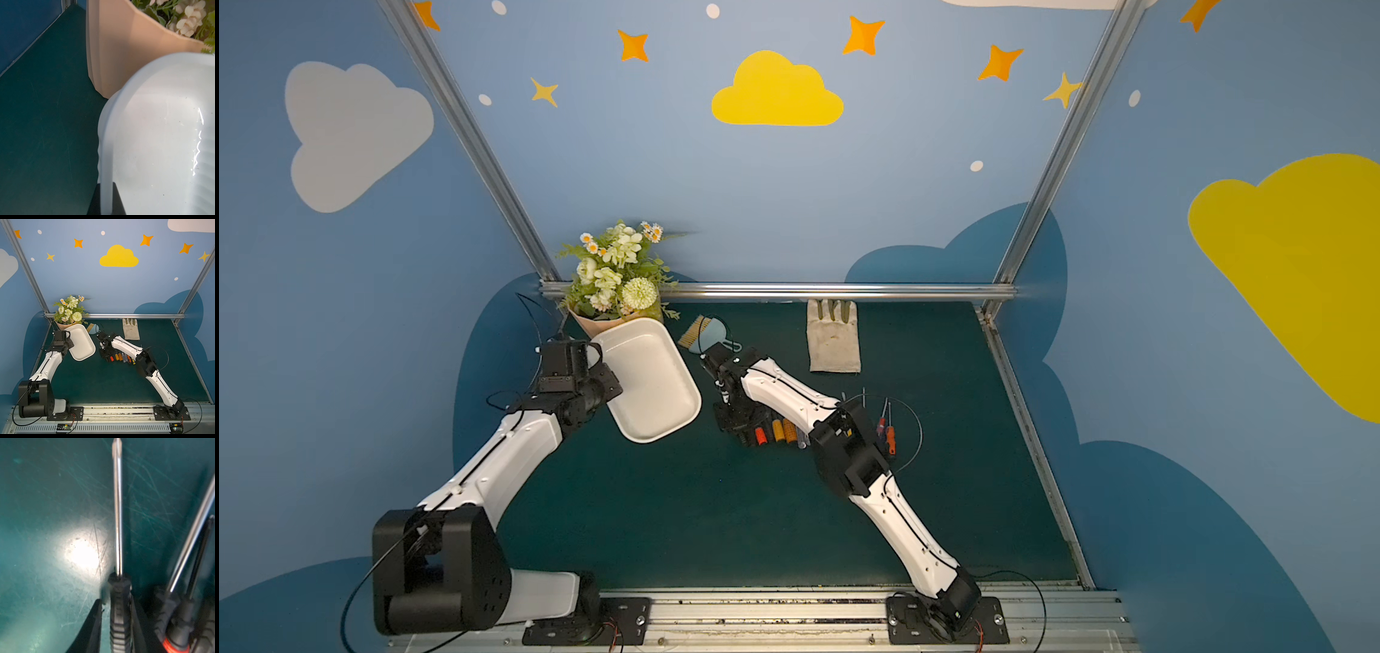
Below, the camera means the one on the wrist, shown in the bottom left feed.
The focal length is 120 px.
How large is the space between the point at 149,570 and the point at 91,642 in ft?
0.17

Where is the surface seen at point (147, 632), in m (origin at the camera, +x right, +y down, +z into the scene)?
(0.023, 0.045, 0.067)

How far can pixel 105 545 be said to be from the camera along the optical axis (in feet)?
0.27

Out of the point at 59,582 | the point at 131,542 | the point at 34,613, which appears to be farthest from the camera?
the point at 34,613

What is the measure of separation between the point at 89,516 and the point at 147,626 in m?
0.07

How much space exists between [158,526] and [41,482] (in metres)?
0.08

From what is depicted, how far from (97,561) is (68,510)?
0.04 m

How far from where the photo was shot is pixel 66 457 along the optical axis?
2.62 inches

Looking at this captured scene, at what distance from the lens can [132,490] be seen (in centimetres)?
6.7

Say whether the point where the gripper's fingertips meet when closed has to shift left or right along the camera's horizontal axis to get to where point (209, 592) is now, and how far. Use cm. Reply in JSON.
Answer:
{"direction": "right", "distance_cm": 5.8}

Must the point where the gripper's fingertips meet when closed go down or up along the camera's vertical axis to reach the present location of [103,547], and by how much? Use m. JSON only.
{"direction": "up", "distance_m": 0.048}

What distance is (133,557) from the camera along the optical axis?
80 mm

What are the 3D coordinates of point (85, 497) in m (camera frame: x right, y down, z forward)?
(-0.013, -0.027, 0.072)

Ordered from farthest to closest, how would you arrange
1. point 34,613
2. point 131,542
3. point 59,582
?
point 34,613, point 59,582, point 131,542

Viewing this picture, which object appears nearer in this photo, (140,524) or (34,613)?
(140,524)

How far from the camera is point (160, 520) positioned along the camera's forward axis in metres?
0.07

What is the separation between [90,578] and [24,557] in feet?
0.18

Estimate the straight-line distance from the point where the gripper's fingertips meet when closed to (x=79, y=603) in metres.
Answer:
0.03

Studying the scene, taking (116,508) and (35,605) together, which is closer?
(116,508)

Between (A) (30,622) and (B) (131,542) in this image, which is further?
(A) (30,622)

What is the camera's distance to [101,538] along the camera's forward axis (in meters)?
0.08

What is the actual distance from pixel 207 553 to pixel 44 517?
105 mm

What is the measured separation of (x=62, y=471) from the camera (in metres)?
0.07

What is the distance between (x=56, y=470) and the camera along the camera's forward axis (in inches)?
2.77

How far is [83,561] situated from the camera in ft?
0.29

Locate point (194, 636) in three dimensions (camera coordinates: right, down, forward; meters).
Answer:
(0.061, 0.059, 0.083)

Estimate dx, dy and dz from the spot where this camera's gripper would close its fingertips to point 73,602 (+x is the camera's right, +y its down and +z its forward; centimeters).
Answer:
(-3.8, -0.3, 1.1)
